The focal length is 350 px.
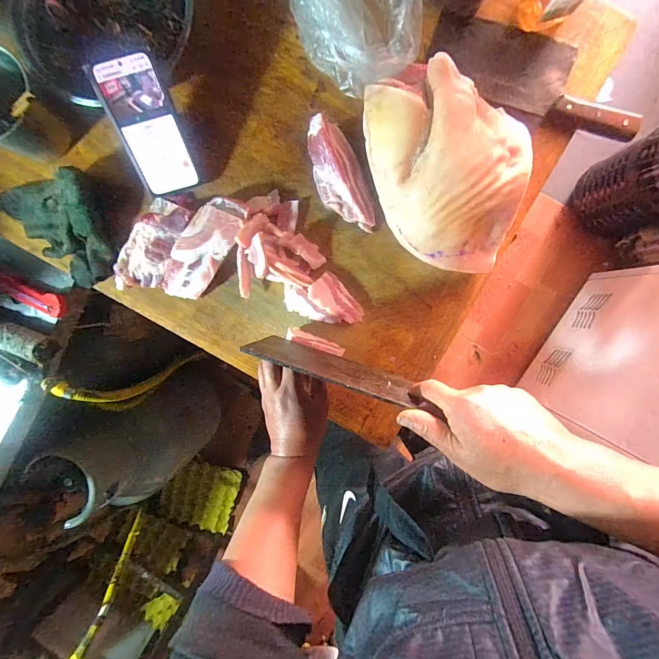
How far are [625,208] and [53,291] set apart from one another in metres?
1.466

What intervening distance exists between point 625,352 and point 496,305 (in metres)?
0.434

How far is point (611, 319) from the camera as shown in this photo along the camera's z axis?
3.322 feet

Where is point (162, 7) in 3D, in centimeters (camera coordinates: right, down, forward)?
(-22.8, -44.0, 48.1)

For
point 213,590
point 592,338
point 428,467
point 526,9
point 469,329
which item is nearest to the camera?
point 213,590

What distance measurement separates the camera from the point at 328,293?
1.645 feet

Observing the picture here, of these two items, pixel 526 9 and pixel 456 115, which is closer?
pixel 456 115

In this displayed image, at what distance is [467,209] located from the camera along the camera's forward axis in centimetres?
42.7

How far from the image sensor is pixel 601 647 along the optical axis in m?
0.173

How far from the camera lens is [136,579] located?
1321mm

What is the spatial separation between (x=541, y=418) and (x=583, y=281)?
3.907ft

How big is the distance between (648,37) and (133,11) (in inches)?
61.79

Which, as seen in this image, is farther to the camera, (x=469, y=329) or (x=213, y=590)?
(x=469, y=329)

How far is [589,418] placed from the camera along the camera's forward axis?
906 mm

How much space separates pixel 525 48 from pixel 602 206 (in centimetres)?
87.6

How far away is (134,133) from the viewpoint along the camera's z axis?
45.6cm

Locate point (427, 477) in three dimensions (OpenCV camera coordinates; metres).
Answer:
(0.111, 0.167, 0.396)

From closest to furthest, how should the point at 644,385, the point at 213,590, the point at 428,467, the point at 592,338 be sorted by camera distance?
the point at 213,590 → the point at 428,467 → the point at 644,385 → the point at 592,338

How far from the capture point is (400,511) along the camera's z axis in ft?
1.188

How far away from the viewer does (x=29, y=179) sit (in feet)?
1.704

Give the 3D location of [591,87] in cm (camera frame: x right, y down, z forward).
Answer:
(35.7, -33.1, 48.0)

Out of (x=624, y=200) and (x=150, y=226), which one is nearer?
(x=150, y=226)

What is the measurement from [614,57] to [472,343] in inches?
36.26
